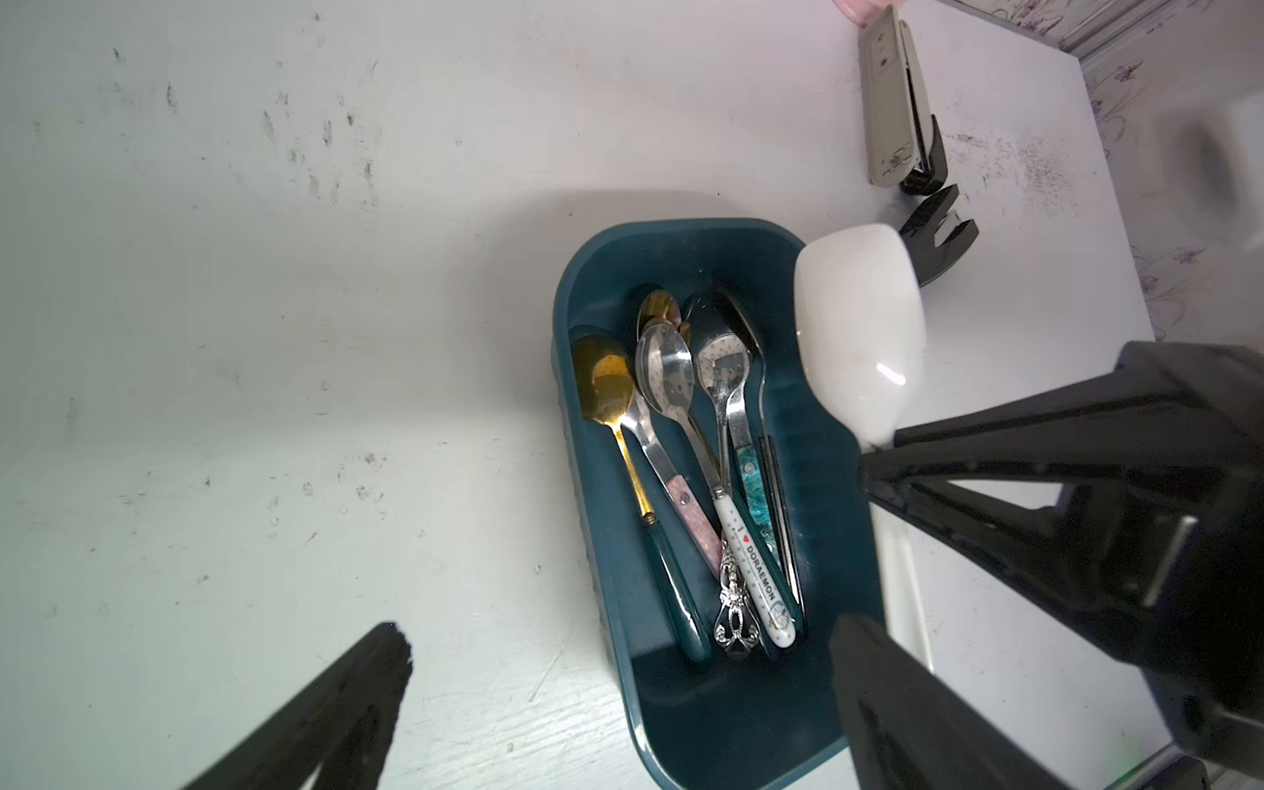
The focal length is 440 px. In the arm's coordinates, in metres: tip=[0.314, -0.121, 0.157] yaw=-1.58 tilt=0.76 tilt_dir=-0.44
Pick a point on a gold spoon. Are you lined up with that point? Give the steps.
Gold spoon: at (603, 368)
Where the gripper would land, going straight down: (522, 551)
Error right in the image ≈ 0.038 m
Error up in the image ≈ 0.090 m
Image right, in the arm's axes = (cos(yaw), sin(yaw)) = (cos(-1.58), sin(-1.58)) = (-0.009, -1.000)
Image up, in the arm's axes = (-sin(yaw), cos(yaw)) = (1.000, -0.009)
Move = error right × image right + error up × image up = 0.038 × (-0.009, -1.000) + 0.090 × (1.000, -0.009) = (0.090, -0.039) m
Target = tip + move = (0.314, -0.121) + (0.090, -0.039) = (0.404, -0.160) m
Distance to move = √(0.090² + (-0.039)²) = 0.098 m
Lined up (within 0.02 m)? 0.098 ≥ 0.02, so no
